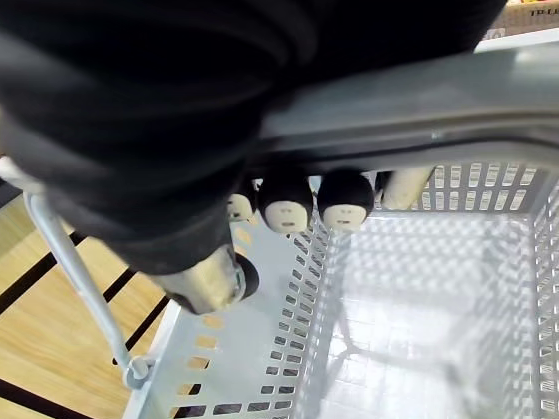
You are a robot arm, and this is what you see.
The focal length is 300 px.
Question: How much further from the camera does the surface at (405, 258) appear to be than the surface at (366, 385)?
Answer: That's about 47 millimeters.

Question: How much further from the camera does the surface at (354, 347) appear to be than the surface at (141, 260)?
Answer: That's about 235 millimeters.

Question: How much further from the camera does the surface at (284, 273) appear to be than the surface at (180, 348)?
Answer: That's about 105 millimeters.

Question: How far away from the viewer does the handle near (426, 126) sit?
Answer: Depth: 64 millimeters.

Question: Taking 100 millimeters as the threshold, is the surface at (336, 413) beyond it from the camera?
Answer: yes

Question: How far does the surface at (405, 258) sit from the surface at (284, 273)?
Answer: 144 millimeters or so.

